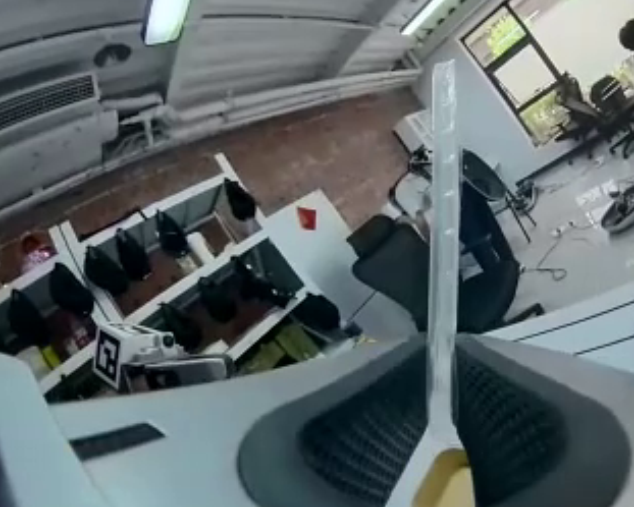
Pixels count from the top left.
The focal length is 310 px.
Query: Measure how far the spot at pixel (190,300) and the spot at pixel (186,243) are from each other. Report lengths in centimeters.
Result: about 66.3 cm
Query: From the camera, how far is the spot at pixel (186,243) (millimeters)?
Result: about 1822 mm
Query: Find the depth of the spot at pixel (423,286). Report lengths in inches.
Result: about 74.6 in
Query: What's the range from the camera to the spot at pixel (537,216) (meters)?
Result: about 2.819 m
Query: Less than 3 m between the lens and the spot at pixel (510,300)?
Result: yes
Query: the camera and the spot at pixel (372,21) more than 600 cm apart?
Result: no
